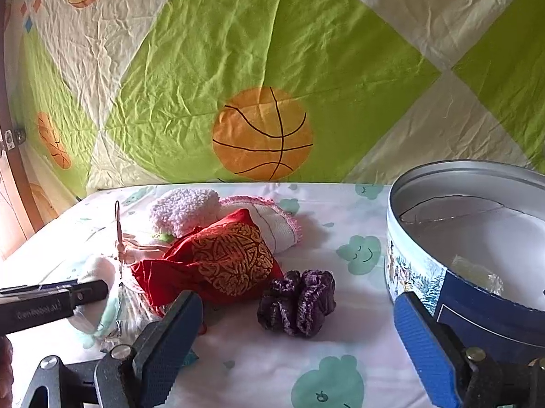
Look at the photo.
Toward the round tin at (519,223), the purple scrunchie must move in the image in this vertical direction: up.
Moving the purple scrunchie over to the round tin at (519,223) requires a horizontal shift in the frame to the right.
